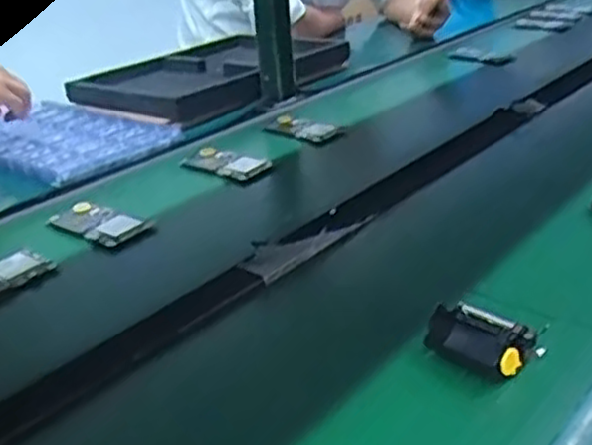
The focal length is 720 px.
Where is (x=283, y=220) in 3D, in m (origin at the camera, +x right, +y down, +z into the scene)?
(-0.022, -0.003, 1.233)

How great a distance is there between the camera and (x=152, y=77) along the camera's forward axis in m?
1.298

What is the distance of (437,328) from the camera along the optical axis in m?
0.565

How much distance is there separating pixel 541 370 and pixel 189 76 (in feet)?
3.060

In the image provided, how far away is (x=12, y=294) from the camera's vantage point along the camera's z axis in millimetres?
695

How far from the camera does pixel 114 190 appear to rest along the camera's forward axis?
912 millimetres

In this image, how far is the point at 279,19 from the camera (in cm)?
112.4

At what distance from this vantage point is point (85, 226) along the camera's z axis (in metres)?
0.797

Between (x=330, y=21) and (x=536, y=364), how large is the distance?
4.135ft

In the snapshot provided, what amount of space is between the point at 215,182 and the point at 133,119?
0.298m

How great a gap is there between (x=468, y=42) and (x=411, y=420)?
3.890 ft

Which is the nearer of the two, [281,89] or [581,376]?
[581,376]

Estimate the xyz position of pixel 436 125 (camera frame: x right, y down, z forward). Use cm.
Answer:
(30.3, -20.8, 154.0)

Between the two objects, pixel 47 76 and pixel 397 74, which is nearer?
pixel 397 74

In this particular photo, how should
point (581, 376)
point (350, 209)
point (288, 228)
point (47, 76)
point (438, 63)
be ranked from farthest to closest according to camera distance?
1. point (47, 76)
2. point (438, 63)
3. point (288, 228)
4. point (350, 209)
5. point (581, 376)

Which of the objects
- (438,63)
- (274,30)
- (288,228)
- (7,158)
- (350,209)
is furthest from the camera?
(438,63)

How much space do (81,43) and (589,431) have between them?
1868 mm

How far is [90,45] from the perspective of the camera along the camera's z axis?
2.033m

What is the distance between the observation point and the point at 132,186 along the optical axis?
0.924 meters

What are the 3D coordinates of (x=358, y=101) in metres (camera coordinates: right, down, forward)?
(0.134, -0.260, 1.535)

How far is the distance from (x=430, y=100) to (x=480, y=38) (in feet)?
0.599

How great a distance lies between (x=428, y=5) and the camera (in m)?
1.556

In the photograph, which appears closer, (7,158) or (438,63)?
(7,158)
